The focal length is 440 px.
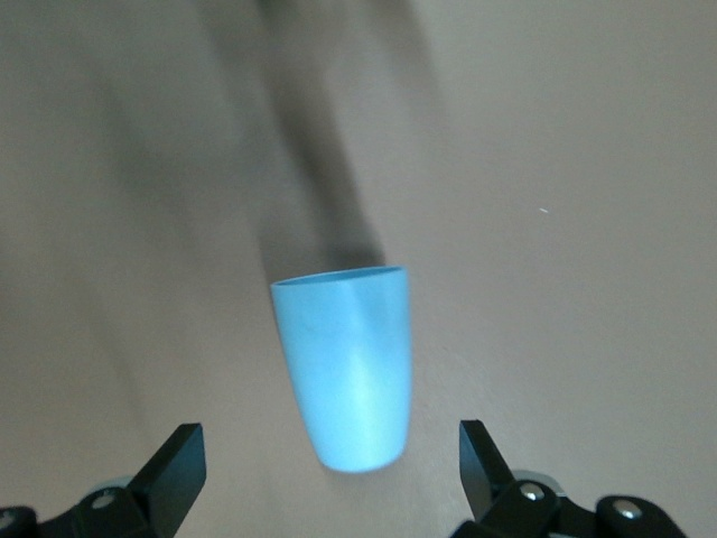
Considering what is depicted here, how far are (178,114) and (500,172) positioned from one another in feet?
0.68

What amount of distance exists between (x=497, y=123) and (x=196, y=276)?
0.22 metres

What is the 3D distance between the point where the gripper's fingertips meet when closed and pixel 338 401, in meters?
0.05

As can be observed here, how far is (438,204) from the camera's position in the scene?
0.28 m

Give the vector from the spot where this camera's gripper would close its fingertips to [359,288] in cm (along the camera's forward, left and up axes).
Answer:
(4.5, -1.0, 5.1)

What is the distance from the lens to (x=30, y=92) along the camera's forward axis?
26.9 cm

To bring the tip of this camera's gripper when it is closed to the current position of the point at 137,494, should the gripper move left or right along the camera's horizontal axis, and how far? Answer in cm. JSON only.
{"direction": "left", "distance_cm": 4.8}

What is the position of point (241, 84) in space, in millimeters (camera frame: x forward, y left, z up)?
(274, 76, 118)

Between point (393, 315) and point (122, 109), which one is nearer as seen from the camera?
point (393, 315)

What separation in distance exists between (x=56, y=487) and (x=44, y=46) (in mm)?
274

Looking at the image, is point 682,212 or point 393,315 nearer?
point 393,315

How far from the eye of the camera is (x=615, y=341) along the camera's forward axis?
28.3 centimetres

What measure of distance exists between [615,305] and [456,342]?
0.11 meters

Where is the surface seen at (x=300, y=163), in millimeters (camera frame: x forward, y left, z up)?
(276, 39, 69)

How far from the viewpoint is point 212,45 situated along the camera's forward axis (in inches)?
10.78

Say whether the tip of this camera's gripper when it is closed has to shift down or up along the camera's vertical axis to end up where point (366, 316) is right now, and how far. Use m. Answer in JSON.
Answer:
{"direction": "up", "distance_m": 0.037}

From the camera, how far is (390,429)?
22.7 centimetres

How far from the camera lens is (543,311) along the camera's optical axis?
282mm

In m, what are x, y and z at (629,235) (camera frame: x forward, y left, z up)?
(0.284, -0.177, 0.023)

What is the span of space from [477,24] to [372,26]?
0.229 ft

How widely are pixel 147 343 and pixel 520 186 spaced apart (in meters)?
0.26

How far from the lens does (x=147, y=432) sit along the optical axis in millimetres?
268

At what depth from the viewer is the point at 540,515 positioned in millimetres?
95

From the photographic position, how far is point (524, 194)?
0.28m

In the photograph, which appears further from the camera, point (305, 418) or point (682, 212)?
point (682, 212)
